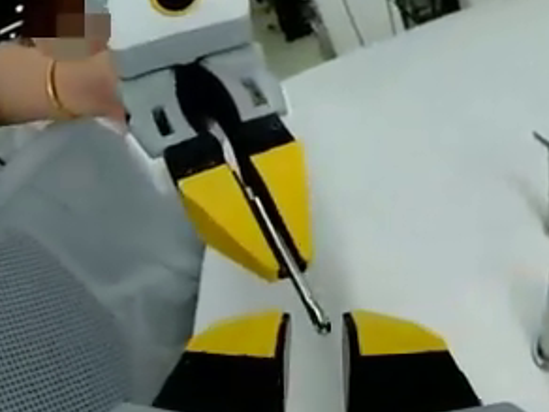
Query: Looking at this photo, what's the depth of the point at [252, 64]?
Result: The camera is 19.2 centimeters from the point at [252, 64].
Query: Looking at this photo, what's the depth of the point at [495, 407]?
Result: The camera is 5.8 centimeters from the point at [495, 407].
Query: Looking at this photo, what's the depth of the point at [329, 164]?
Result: The camera is 35.9 centimeters from the point at [329, 164].
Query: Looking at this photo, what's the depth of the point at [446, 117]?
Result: The camera is 33.2 centimeters from the point at [446, 117].
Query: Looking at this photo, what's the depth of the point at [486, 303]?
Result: The camera is 19.1 centimeters from the point at [486, 303].
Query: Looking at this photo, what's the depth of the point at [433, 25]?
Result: The camera is 51.5 centimeters from the point at [433, 25].
